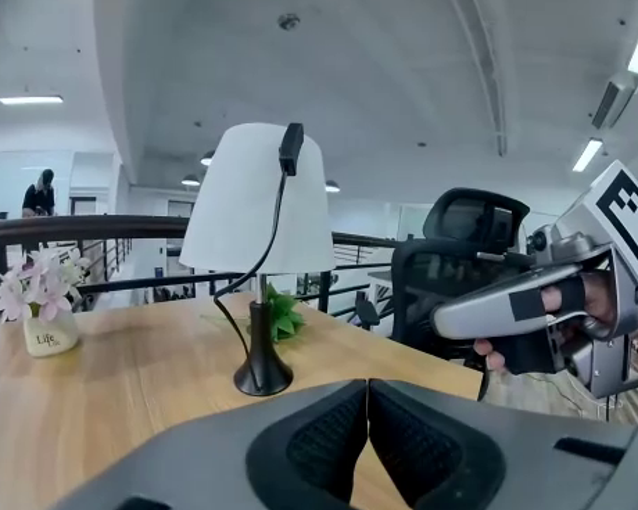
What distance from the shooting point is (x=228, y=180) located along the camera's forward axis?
24.1 centimetres

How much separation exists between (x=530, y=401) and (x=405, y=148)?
19.301 ft

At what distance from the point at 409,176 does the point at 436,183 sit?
73.1 centimetres

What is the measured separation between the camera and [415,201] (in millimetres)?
5011

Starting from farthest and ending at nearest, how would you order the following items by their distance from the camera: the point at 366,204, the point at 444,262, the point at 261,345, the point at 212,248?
the point at 366,204, the point at 444,262, the point at 261,345, the point at 212,248

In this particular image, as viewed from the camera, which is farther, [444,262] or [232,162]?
[444,262]

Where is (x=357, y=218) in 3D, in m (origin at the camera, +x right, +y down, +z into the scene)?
(1.105, -1.108, 6.168)

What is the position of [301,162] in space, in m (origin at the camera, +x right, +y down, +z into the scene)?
(-0.023, -0.112, 0.254)

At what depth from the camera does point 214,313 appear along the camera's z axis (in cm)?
61.4

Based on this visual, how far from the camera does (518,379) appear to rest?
1.181 metres

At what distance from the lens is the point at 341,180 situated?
20.965 feet

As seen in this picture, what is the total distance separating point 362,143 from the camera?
516.6 centimetres

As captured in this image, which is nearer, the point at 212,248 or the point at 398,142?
the point at 212,248

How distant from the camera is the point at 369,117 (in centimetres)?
403.9

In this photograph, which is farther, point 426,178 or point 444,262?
point 426,178

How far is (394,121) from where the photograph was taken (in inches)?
157.04

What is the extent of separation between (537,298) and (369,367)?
366mm

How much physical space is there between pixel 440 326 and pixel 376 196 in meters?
6.002

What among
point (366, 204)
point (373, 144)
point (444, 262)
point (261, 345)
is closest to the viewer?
point (261, 345)

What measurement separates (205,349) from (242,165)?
389 mm

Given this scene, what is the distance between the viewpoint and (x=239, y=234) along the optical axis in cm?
22.2

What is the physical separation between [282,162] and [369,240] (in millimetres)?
1444

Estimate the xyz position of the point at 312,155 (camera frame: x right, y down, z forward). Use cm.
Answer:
(-1.2, -13.4, 27.9)
